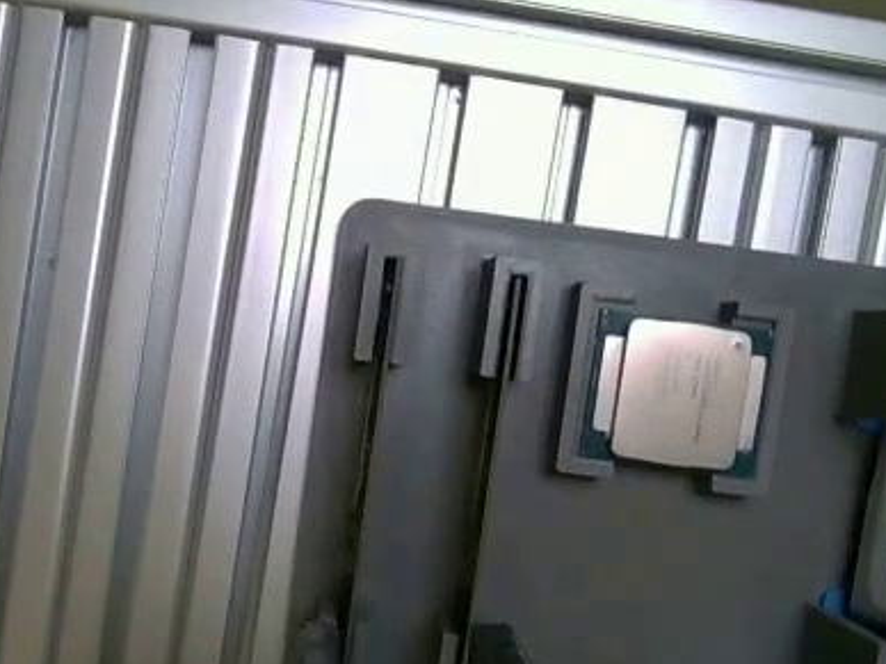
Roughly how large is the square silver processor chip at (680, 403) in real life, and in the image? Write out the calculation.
Physical size: about 4.1 cm
Edge pixels: (671, 463), (693, 326)
Size in pixels = sqrt((693 - 671)^2 + (463 - 326)^2) = 139 px
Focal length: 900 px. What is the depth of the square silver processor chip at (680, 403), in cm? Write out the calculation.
Distance from the camera = focal length * physical size / size in pixels = 900 * 4.1 / 139 = 26.5 cm
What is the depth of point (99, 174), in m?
0.283
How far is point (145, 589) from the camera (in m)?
0.286
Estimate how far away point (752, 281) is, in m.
0.277
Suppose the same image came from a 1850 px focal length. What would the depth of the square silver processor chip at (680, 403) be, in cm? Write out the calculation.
Distance from the camera = focal length * physical size / size in pixels = 1850 * 4.1 / 139 = 54.6 cm
